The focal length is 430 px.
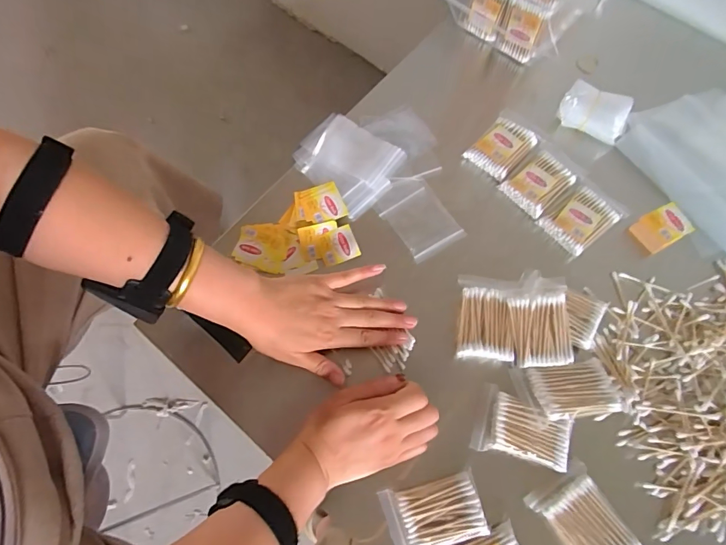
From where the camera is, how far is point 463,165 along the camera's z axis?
537 millimetres

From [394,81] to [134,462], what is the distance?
0.84 meters

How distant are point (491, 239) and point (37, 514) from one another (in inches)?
19.13

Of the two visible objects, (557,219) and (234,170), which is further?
(234,170)

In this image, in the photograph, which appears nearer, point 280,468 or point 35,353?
point 280,468

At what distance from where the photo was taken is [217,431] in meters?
0.86

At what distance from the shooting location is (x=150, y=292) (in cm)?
35.0

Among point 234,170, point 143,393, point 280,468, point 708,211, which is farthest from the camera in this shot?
point 234,170

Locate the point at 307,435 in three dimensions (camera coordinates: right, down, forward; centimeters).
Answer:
(-5.2, 15.1, 39.9)

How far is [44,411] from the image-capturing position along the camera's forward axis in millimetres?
403

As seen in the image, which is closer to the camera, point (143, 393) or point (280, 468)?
point (280, 468)

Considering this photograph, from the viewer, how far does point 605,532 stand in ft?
1.27

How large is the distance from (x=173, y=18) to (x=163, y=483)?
121.7 cm

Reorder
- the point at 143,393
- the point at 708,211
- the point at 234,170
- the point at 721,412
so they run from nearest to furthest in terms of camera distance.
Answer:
1. the point at 721,412
2. the point at 708,211
3. the point at 143,393
4. the point at 234,170

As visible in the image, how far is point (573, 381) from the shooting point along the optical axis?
426mm

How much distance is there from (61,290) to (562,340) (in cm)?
53.9

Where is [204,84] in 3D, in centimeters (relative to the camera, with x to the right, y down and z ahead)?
(-42.8, -50.6, 115.9)

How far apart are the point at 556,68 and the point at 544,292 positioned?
1.056ft

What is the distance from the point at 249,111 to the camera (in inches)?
43.68

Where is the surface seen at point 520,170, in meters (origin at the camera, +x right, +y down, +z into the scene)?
(0.187, -0.121, 0.510)

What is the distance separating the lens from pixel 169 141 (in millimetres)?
1101

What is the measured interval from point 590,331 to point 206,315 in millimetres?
380

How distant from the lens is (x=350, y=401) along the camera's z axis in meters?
0.40
